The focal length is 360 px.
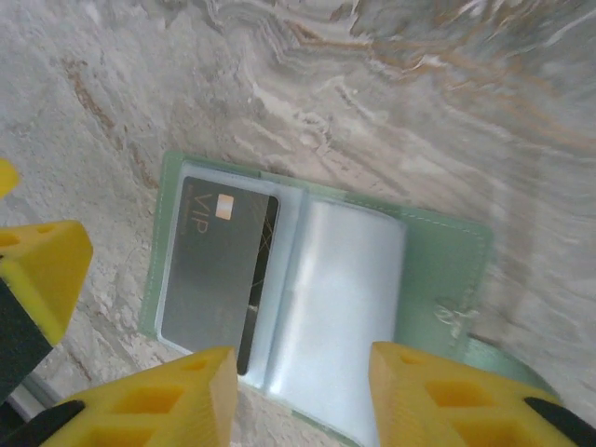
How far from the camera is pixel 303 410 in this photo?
0.16 m

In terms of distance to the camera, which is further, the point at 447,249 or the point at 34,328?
the point at 447,249

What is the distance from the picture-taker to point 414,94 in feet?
0.47

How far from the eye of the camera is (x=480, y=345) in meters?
0.13

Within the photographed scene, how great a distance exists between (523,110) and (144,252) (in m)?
0.20

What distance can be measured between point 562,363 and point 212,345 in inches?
5.61

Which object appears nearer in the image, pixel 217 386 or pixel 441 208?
pixel 217 386

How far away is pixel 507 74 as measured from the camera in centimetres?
12.8

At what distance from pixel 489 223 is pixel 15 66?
333 millimetres

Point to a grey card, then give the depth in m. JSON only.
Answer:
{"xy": [212, 277], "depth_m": 0.176}

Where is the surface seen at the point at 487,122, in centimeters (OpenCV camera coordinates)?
(6.9, -3.7, 13.2)

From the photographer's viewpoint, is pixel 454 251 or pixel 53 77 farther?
pixel 53 77

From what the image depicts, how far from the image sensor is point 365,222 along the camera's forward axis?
0.15 m

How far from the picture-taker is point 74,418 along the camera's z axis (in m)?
0.06

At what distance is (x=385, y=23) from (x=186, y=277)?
5.77 inches

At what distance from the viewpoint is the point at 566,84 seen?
0.12 m

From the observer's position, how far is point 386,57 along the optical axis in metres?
0.15

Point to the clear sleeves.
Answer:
[337, 312]

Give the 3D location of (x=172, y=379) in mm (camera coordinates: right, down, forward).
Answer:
(-25, 31, 73)
